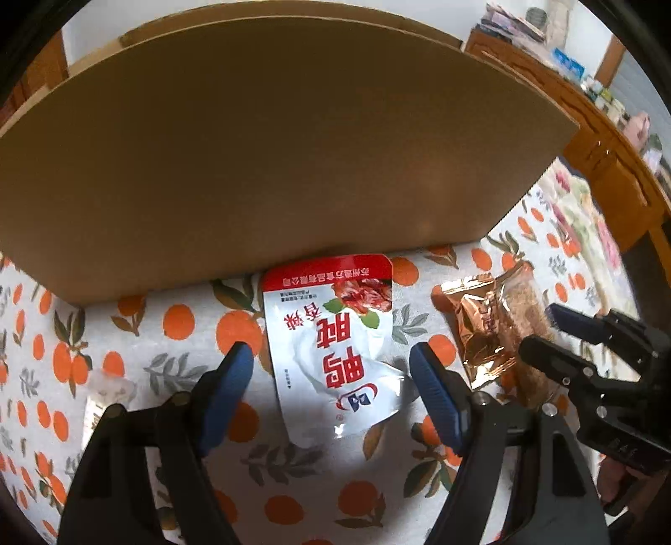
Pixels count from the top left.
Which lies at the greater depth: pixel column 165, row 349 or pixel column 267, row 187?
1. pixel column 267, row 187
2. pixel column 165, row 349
2
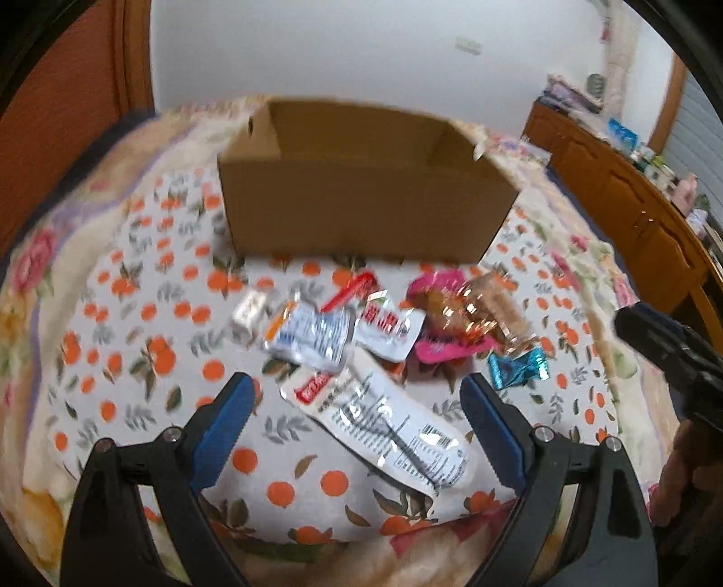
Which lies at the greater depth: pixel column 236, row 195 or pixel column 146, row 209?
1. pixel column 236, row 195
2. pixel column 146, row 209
2
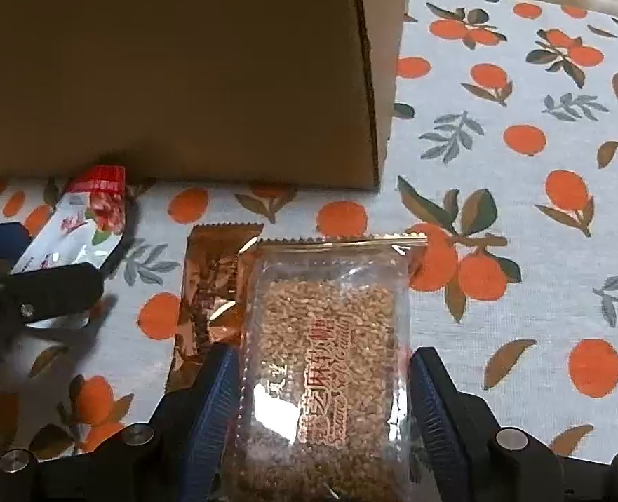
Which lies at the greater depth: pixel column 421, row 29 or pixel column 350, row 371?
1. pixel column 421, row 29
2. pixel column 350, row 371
1
